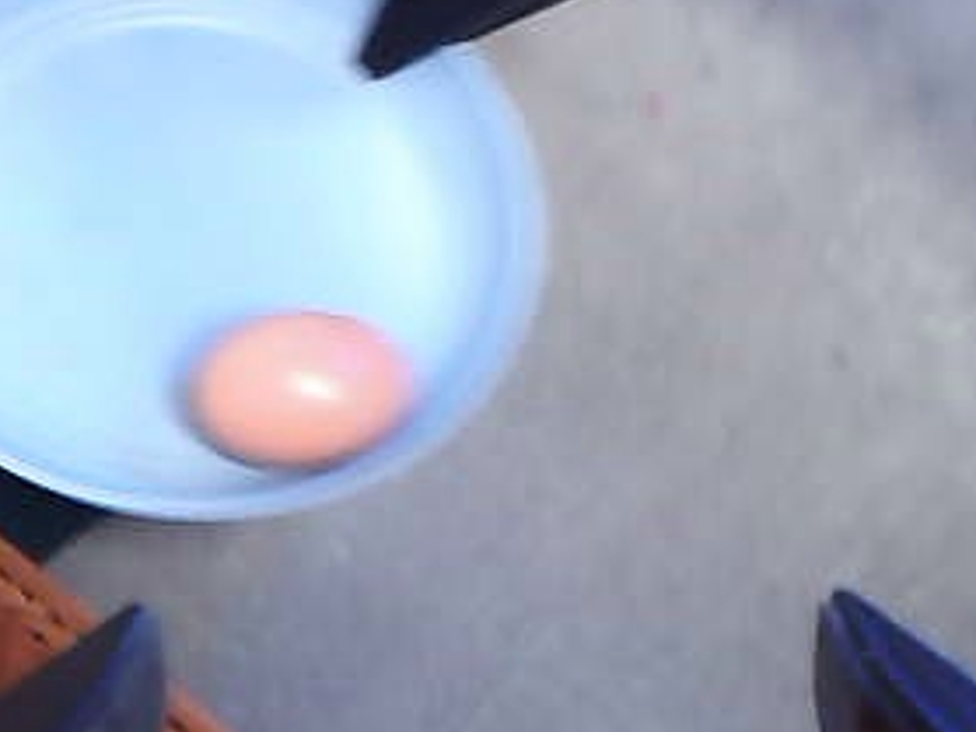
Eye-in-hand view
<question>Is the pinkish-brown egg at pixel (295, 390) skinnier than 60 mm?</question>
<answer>yep</answer>
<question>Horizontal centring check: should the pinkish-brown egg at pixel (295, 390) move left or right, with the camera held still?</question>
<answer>right</answer>
